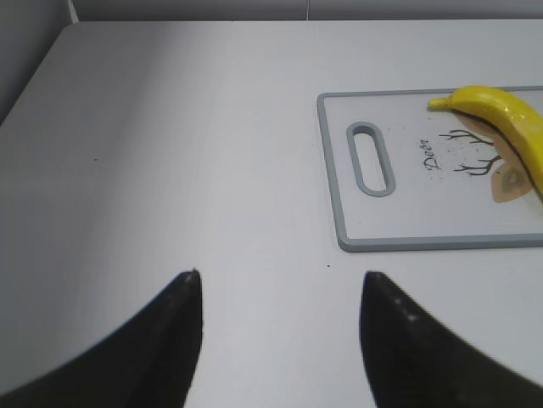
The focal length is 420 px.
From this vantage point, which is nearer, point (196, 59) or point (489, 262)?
point (489, 262)

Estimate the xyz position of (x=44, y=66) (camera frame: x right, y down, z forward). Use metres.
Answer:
(-0.318, -0.174, 0.584)

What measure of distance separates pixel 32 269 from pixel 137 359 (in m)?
0.366

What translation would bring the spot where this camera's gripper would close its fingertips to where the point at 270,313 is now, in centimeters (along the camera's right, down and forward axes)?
(-0.5, 7.0, 23.1)

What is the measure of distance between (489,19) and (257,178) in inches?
18.31

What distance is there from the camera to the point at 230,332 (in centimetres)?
34.1

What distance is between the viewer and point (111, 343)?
0.080 meters

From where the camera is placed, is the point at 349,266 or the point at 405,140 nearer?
the point at 349,266

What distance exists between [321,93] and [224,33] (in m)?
0.201

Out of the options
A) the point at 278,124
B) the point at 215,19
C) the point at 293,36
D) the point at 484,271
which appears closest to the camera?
the point at 484,271

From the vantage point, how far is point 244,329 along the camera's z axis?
0.343 m

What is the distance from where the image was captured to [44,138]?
49.1 cm

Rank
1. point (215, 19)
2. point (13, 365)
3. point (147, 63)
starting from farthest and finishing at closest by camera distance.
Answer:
point (215, 19), point (147, 63), point (13, 365)

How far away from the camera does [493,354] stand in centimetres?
32.7

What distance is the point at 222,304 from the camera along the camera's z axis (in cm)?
35.6

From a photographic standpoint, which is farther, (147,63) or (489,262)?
(147,63)

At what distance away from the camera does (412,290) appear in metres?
0.363

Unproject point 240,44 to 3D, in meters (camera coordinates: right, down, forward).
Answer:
(-0.049, -0.215, 0.612)

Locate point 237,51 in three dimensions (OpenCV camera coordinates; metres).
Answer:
(-0.051, -0.202, 0.600)

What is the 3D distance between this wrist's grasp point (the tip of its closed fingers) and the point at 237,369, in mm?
231

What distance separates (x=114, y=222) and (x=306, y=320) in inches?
8.31

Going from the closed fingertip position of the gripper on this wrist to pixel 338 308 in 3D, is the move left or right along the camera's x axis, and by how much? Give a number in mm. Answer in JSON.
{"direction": "right", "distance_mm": 53}

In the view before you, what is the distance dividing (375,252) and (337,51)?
0.330 m

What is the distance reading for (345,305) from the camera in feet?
1.164

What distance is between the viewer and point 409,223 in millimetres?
399

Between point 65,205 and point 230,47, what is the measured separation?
32.3 cm

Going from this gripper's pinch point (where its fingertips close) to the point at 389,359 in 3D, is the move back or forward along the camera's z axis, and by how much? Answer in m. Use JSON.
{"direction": "back", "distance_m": 0.026}
